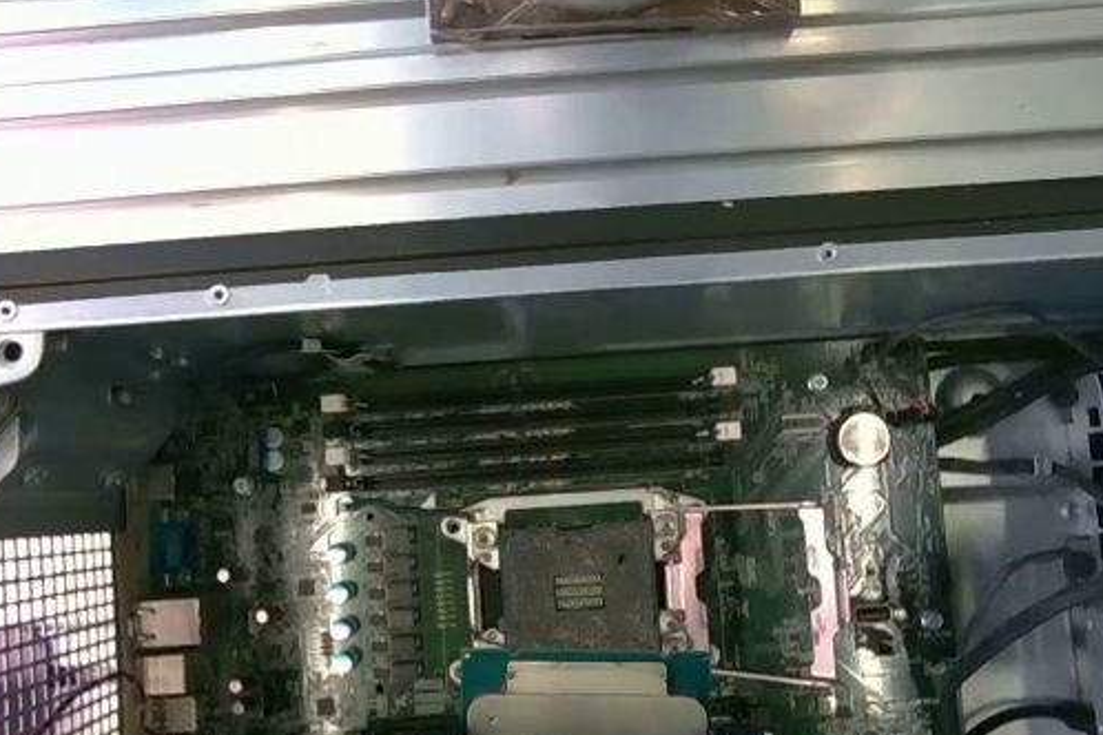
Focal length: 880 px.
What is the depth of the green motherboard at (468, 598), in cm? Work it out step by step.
Actual size ≈ 30.0 cm
Opposite edges: (149, 598), (946, 598)
Apparent size = 946 − 149 = 797 px
Distance = focal length × actual size ÷ apparent size = 880 × 30.0 ÷ 797 = 33.1 cm
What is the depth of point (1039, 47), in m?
0.372
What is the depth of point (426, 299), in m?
0.199
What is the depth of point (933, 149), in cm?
37.1
